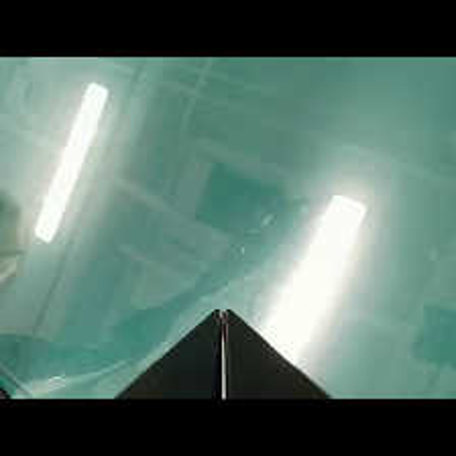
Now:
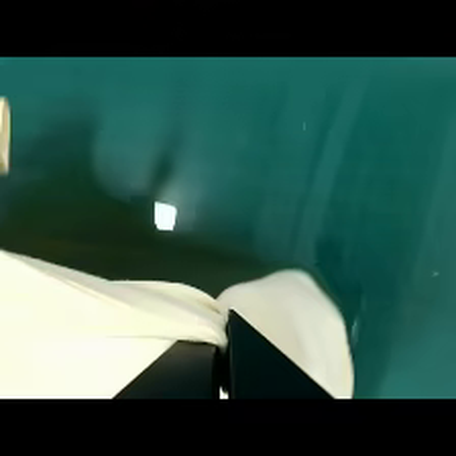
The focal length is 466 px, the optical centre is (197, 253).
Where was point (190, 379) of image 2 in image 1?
on the gripper
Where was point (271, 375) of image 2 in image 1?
on the gripper
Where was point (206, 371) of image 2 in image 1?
on the gripper
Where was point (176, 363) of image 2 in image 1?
on the gripper
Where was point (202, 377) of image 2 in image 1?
on the gripper
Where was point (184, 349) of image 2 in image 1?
on the gripper
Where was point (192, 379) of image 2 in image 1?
on the gripper
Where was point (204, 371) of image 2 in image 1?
on the gripper
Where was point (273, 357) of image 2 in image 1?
on the gripper
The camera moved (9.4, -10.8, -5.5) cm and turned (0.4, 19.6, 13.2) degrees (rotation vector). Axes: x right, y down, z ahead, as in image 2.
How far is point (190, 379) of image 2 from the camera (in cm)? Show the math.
In image 1: it moves with the camera, so can't triangulate
Depth ≈ 11.2 cm
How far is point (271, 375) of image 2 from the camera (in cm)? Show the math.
In image 1: it moves with the camera, so can't triangulate
Depth ≈ 11.3 cm
